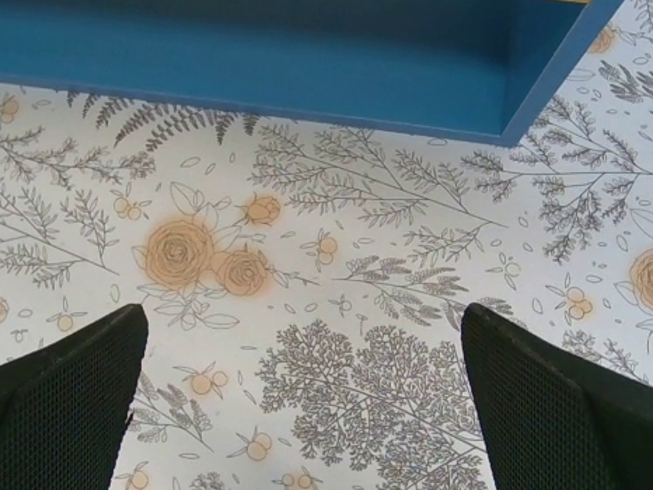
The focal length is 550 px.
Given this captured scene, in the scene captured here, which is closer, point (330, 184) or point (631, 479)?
point (631, 479)

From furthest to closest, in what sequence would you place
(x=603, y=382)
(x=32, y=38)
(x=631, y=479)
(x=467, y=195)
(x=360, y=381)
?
(x=32, y=38) → (x=467, y=195) → (x=360, y=381) → (x=603, y=382) → (x=631, y=479)

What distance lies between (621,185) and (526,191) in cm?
5.6

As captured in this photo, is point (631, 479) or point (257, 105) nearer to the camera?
point (631, 479)

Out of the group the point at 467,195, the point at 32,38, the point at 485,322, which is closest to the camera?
the point at 485,322

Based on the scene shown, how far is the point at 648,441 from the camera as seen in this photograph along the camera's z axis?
0.224 ft

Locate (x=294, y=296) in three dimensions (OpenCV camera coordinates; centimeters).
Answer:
(-1.8, 2.9, 31.7)

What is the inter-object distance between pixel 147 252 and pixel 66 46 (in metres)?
0.148

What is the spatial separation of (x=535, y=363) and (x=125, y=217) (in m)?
0.283

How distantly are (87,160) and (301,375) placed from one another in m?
0.189

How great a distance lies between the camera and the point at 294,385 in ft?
1.001

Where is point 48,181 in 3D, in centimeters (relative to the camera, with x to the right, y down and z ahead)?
(-17.4, -4.0, 33.7)

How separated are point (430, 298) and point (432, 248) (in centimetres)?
2.9

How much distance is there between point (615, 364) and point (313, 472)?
0.573 ft

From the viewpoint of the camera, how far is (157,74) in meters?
0.341

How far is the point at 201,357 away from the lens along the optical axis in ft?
1.016

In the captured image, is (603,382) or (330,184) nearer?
(603,382)

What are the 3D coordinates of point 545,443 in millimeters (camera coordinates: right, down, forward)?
(38, 35, 97)

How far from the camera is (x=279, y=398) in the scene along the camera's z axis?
303mm

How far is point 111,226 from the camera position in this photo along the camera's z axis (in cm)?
33.0

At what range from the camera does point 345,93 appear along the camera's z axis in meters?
0.335

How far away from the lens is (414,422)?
0.981ft

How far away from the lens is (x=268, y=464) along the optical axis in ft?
0.969
